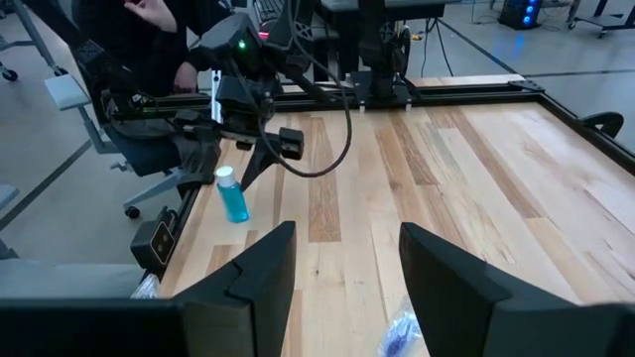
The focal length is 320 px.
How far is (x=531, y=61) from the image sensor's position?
3534 millimetres

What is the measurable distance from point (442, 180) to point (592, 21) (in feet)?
18.403

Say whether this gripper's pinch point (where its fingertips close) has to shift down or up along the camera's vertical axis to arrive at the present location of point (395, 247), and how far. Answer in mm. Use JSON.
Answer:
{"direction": "down", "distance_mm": 72}

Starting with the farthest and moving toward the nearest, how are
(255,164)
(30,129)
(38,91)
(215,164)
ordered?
(38,91), (30,129), (215,164), (255,164)

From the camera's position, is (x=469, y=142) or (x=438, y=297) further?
(x=469, y=142)

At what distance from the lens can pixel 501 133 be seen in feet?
2.176

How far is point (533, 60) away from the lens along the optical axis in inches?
140.09

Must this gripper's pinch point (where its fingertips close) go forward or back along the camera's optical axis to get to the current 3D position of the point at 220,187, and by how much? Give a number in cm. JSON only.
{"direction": "forward", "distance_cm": 33.8}

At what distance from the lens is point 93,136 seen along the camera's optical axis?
4.752 ft

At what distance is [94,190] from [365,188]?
208.4 cm

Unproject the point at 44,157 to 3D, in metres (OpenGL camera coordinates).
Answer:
(-2.019, 0.172, -2.364)

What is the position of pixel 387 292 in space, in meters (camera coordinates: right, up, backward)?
(0.083, -0.133, -0.383)

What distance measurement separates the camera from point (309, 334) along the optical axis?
1.133 ft

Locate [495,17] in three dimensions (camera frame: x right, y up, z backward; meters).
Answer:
(2.871, 2.634, -5.173)

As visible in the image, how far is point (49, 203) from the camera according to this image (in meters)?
1.930

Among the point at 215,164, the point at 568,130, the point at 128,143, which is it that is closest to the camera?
the point at 215,164

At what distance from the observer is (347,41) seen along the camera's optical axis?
1.117 meters

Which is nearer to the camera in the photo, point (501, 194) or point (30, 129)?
point (501, 194)

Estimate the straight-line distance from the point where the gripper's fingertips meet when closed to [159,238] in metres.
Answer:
0.374

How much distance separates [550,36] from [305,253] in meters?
5.333

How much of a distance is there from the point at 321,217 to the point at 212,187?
0.668 feet

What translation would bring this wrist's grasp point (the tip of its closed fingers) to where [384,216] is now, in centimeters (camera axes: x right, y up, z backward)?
(8.9, -3.6, -37.5)

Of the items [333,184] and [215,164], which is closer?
[333,184]

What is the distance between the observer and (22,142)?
2554 mm

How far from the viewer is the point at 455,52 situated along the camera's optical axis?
3879 millimetres

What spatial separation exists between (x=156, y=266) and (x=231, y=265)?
1.287ft

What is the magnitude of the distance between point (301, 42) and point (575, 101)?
322.3 cm
